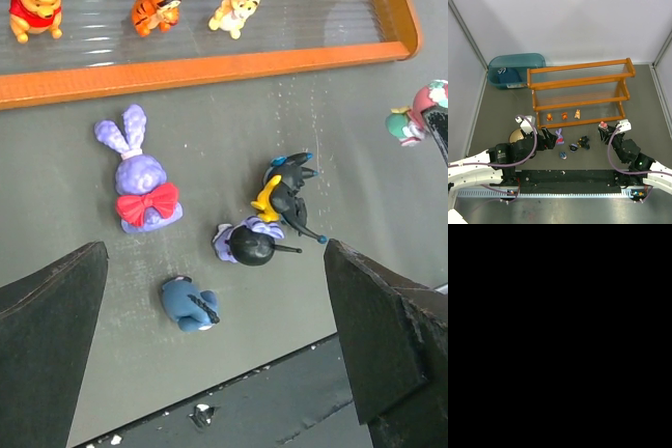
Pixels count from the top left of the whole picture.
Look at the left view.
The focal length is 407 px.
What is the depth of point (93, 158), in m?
0.295
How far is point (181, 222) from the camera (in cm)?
32.2
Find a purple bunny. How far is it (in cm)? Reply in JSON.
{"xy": [139, 172], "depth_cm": 28.0}
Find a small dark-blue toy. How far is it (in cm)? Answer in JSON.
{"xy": [188, 302], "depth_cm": 27.9}
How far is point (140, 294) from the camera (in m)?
0.297
